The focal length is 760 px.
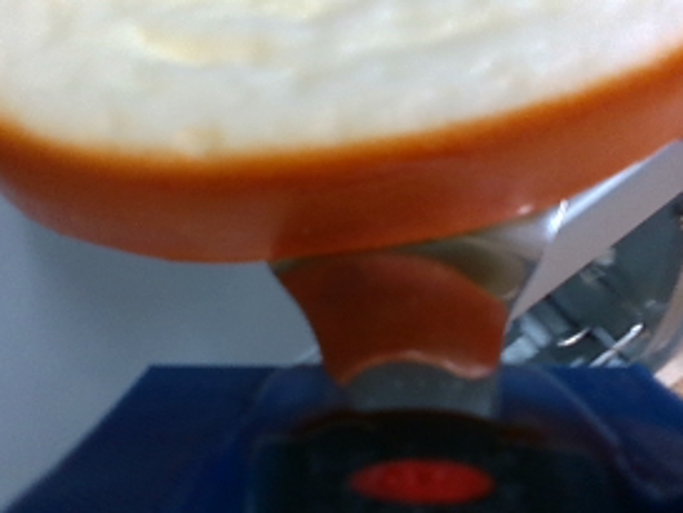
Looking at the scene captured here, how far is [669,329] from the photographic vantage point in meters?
0.278

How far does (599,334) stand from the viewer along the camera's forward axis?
27.8cm

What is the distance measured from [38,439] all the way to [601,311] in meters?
0.203

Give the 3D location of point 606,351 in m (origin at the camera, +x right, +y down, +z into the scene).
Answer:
(0.094, 0.034, 0.273)

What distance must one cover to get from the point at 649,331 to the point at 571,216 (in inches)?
5.23

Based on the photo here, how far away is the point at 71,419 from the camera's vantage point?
0.533ft

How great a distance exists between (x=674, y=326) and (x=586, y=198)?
0.132m

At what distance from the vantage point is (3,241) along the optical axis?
0.169 metres

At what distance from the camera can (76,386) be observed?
16.5cm

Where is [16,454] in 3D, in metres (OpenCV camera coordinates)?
(-0.067, 0.041, 0.159)

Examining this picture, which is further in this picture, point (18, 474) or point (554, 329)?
point (554, 329)

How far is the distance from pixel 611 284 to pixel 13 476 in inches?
8.23

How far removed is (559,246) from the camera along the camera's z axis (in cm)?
17.3

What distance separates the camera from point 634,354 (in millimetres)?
303

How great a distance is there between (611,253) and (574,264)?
9.6 centimetres

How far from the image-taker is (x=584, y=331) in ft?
0.933

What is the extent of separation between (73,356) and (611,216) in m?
0.125

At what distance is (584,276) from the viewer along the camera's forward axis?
29.4 centimetres

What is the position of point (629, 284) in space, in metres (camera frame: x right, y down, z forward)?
(0.102, 0.010, 0.273)

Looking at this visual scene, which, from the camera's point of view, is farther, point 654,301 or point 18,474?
point 654,301
